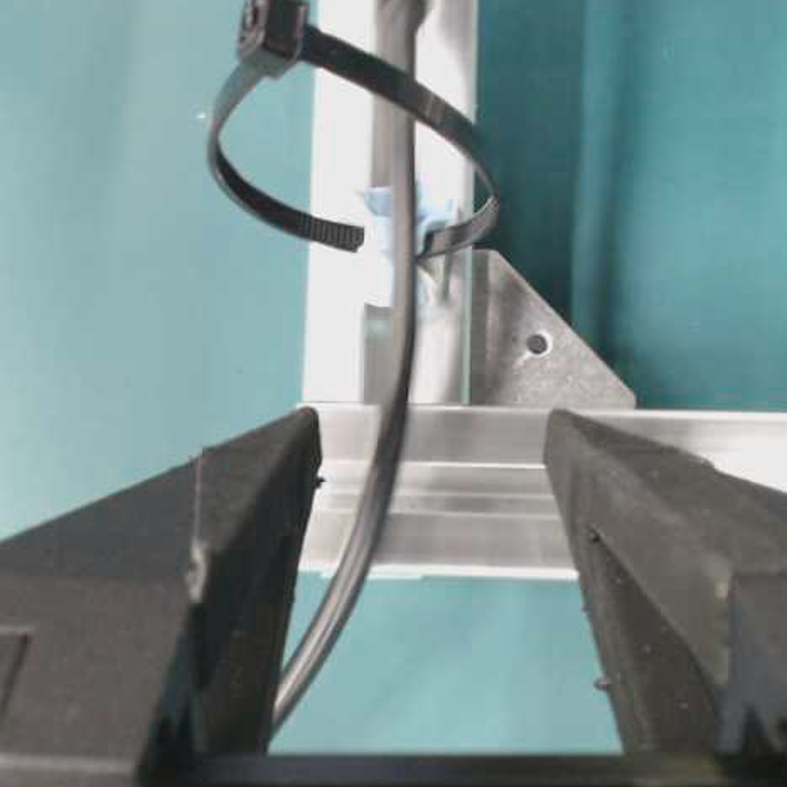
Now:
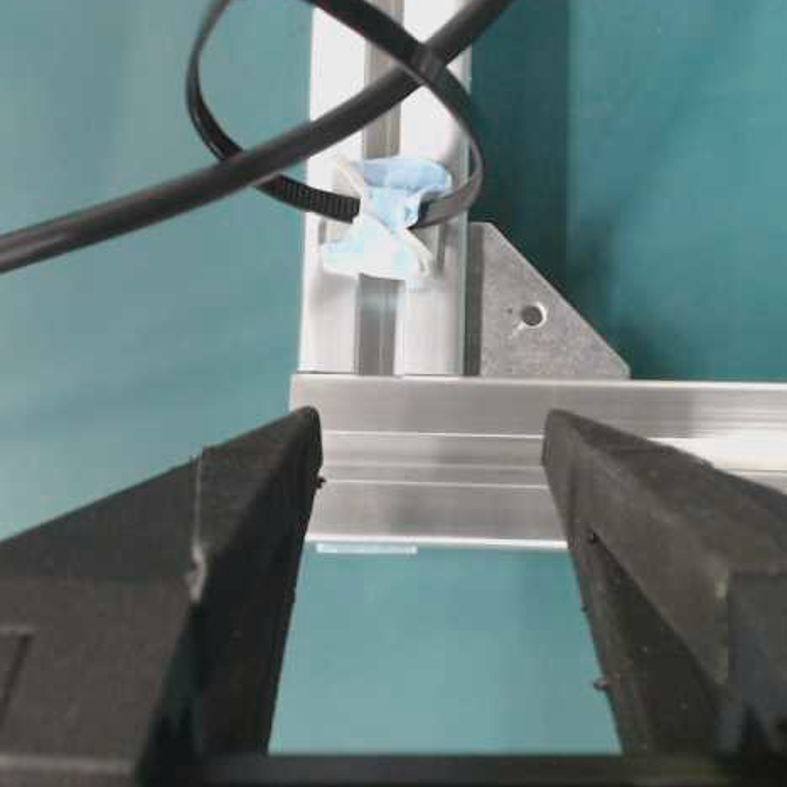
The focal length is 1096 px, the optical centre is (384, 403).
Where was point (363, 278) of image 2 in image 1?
[368, 308]
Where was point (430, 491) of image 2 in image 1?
[433, 520]
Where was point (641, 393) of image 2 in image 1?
[647, 420]
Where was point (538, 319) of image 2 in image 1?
[543, 347]
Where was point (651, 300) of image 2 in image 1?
[658, 328]
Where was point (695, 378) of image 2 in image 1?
[702, 406]
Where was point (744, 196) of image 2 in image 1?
[752, 223]
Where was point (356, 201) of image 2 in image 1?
[361, 230]
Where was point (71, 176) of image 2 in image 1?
[80, 201]
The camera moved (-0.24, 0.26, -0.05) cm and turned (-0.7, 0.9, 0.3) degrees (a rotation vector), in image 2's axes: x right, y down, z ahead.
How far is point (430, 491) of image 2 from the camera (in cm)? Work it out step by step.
In image 1: (433, 520)
Lens distortion: small
Corrected for the turn = (433, 520) rotated by (0.7, -0.9, -0.3) degrees = (416, 506)
Parallax in y = 506 - 491 = 15 px
Pixels from centre = 506 - 403 = 103 px
Depth = (focal length * move down - pixels from centre * move ahead) / parallax = (1096 * 0.26 - 103 * (-0.05)) / 15 = (284.96 - (-5.15)) / 15 = 290.11 / 15 = 19.3 cm
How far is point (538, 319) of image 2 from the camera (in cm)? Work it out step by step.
In image 1: (543, 347)
Lens distortion: small
Corrected for the turn = (543, 347) rotated by (0.7, -0.9, -0.3) degrees = (525, 333)
Parallax in y = 333 - 319 = 14 px
Pixels from centre = 333 - 403 = -70 px
Depth = (focal length * move down - pixels from centre * move ahead) / parallax = (1096 * 0.26 - (-70) * (-0.05)) / 14 = (284.96 - 3.5) / 14 = 281.46 / 14 = 20.1 cm
